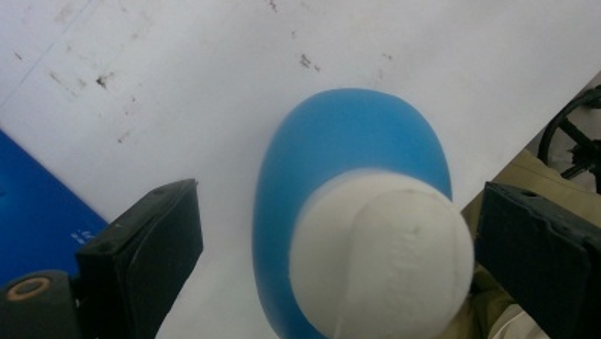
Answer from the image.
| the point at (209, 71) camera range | 0.233 m |
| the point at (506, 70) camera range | 0.238 m |
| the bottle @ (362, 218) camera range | 0.048 m |
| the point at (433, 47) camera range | 0.235 m |
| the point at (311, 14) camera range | 0.231 m |
